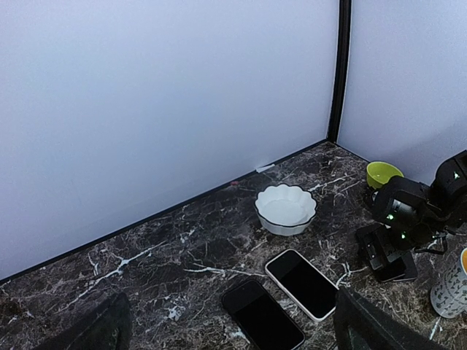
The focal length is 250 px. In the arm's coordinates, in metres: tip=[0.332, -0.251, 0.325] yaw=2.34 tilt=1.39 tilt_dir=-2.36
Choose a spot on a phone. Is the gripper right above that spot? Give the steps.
Phone: pixel (261, 319)
Where the gripper would land: below the image
Gap right in the image ~ 0.035 m
Gap up in the image ~ 0.121 m
Image right, in the arm's axes = (cos(yaw), sin(yaw)) = (cos(2.34), sin(2.34)) = (-0.696, 0.718)
Image up, in the arm's axes = (-sin(yaw), cos(yaw)) = (-0.718, -0.696)
Move = gap right * image right + gap up * image up = 0.035 * (-0.696, 0.718) + 0.121 * (-0.718, -0.696) = (-0.111, -0.059) m
Goal = tip + move = (0.332, -0.251) + (-0.111, -0.059) = (0.221, -0.310) m
Length of the move = sqrt((-0.111)**2 + (-0.059)**2) = 0.126 m
Lined up (within 0.02 m)? 0.126 >= 0.02, so no
